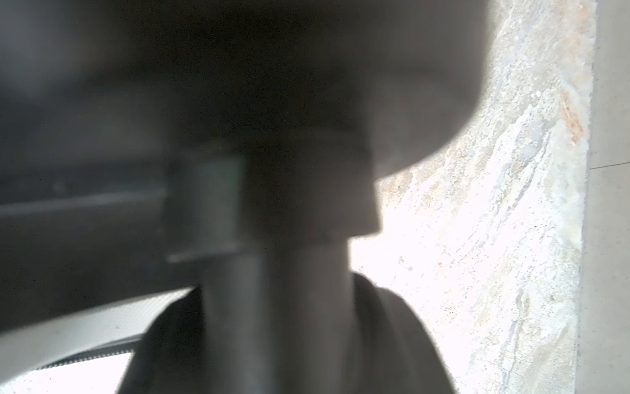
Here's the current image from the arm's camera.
Which of pixel (403, 269) and pixel (584, 167) is at the greater distance from the camera?
=> Pixel (584, 167)
Let me know the depth of pixel (595, 33). In centimeters, please.
=> Approximately 36.2 centimeters
How far away from the viewer does pixel (510, 213) sit? In centimeters, please.
=> Approximately 31.3 centimeters
Estimate depth: pixel (517, 86). In centimeters, please.
=> Approximately 32.8 centimeters
distance from pixel (587, 310) to pixel (584, 167)? In centimeters, please.
=> Approximately 15.2 centimeters
Quick check: how far is pixel (510, 213) from pixel (595, 33)? In centimeters, please.
=> Approximately 21.4 centimeters
How far back from the lens is pixel (584, 178)? In centimeters, please.
=> Approximately 34.3 centimeters
How far from the camera would you say pixel (587, 310) is? In centimeters, please.
=> Approximately 33.6 centimeters
